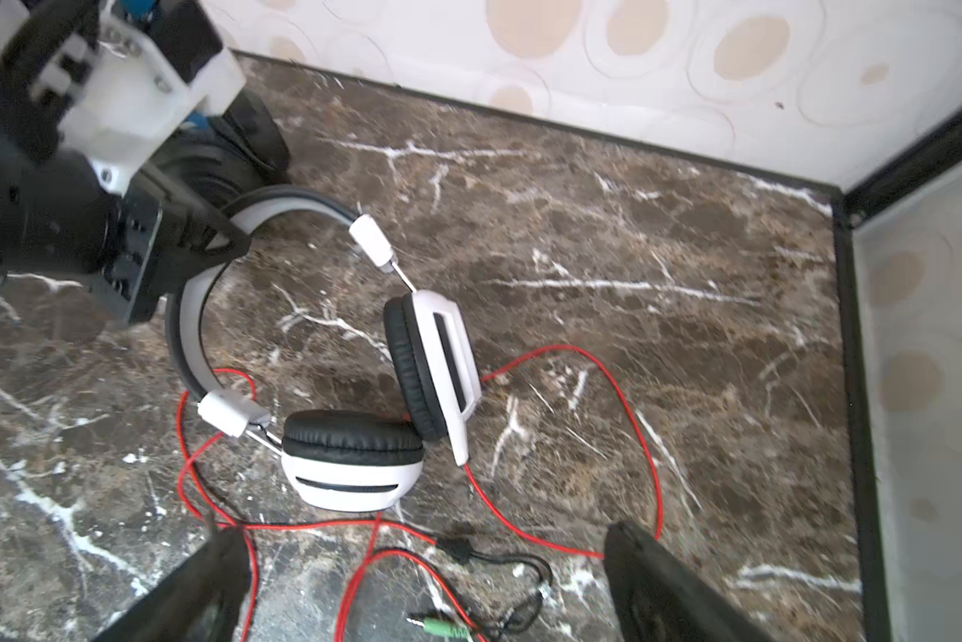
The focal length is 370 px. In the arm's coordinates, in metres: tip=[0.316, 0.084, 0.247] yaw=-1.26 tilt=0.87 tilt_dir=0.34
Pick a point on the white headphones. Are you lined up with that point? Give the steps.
White headphones: pixel (349, 454)
Spot straight below the gripper: (432, 513)
Error right in the picture: about -0.047 m
Error up in the picture: about 0.032 m
Picture right, in the arm's axes = (cos(yaw), sin(yaw)) = (cos(-1.26), sin(-1.26)) = (0.306, -0.952)
Picture up, in the arm's axes = (-sin(yaw), cos(yaw)) = (0.952, 0.306)
Move = error right * picture right + error up * picture up = -0.047 * (0.306, -0.952) + 0.032 * (0.952, 0.306) = (0.016, 0.055) m
Target = tip + move = (0.316, 0.084) + (0.016, 0.055) = (0.332, 0.139) m
Length of the move = sqrt(0.016^2 + 0.055^2) = 0.057 m
Lined up (within 0.02 m)? 0.057 >= 0.02, so no
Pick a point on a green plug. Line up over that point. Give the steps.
Green plug: pixel (442, 628)
Spot straight below the gripper: (432, 513)
Error right in the picture: about 0.007 m
Error up in the picture: about -0.074 m
Picture right, in the arm's axes = (cos(yaw), sin(yaw)) = (cos(-1.26), sin(-1.26)) = (0.306, -0.952)
Picture up, in the arm's axes = (-sin(yaw), cos(yaw)) = (0.952, 0.306)
Move = error right * picture right + error up * picture up = 0.007 * (0.306, -0.952) + (-0.074) * (0.952, 0.306) = (-0.068, -0.029) m
Target = tip + move = (0.316, 0.084) + (-0.068, -0.029) = (0.248, 0.055) m
Length of the move = sqrt((-0.068)^2 + (-0.029)^2) = 0.074 m
Lined up before moving (within 0.02 m)? 0.074 >= 0.02, so no
